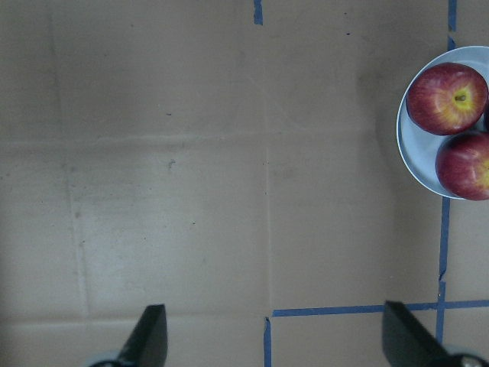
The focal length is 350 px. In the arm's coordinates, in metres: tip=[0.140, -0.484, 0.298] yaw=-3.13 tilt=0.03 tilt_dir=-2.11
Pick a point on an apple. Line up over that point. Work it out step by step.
Apple: at (447, 97)
Where the gripper would land: (253, 212)
Error right in the image ≈ 0.203 m
Error up in the image ≈ 0.128 m
Image right, in the arm's axes = (cos(yaw), sin(yaw)) = (cos(-3.13), sin(-3.13)) = (-1.000, -0.012)
Image up, in the arm's axes = (-sin(yaw), cos(yaw)) = (0.012, -1.000)
Move = error right × image right + error up × image up = 0.203 × (-1.000, -0.012) + 0.128 × (0.012, -1.000) = (-0.201, -0.130) m
New position = tip + move = (0.140, -0.484) + (-0.201, -0.130) = (-0.061, -0.614) m
Distance to move = √((-0.201)² + (-0.130)²) = 0.239 m
Lined up to begin with (within 0.02 m)? 0.239 ≥ 0.02, so no
